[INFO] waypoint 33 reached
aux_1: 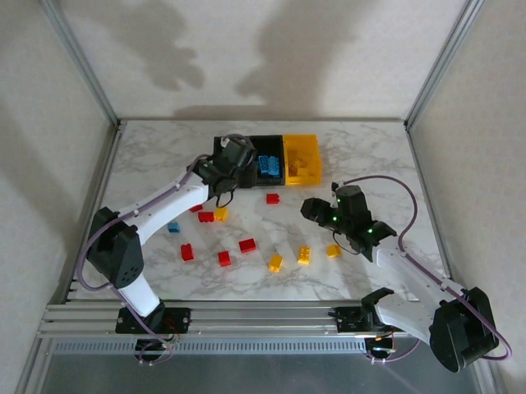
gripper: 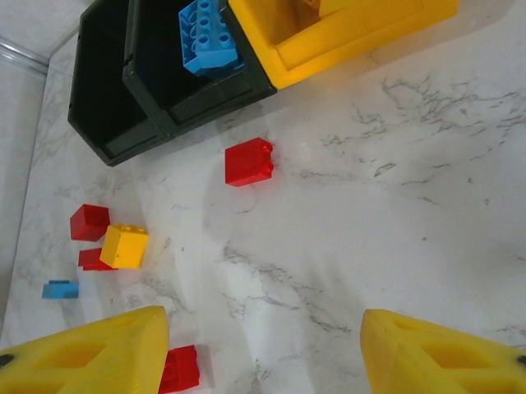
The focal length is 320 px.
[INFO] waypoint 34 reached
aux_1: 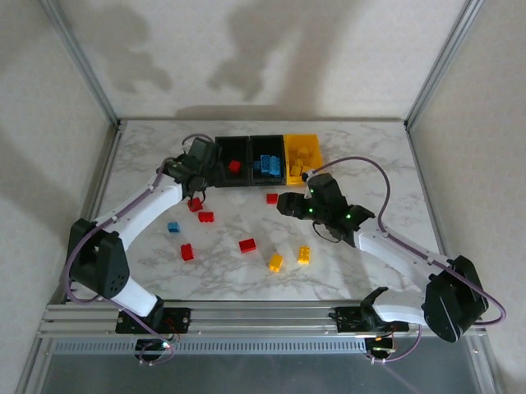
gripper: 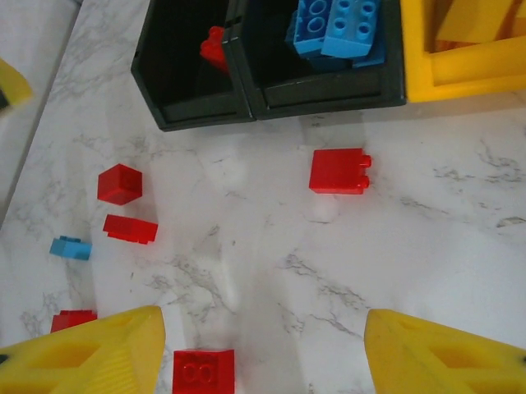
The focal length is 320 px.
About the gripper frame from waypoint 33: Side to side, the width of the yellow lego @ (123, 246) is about 0.043 metres.
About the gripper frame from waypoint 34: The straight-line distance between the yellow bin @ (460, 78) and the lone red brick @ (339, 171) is 0.094 metres.
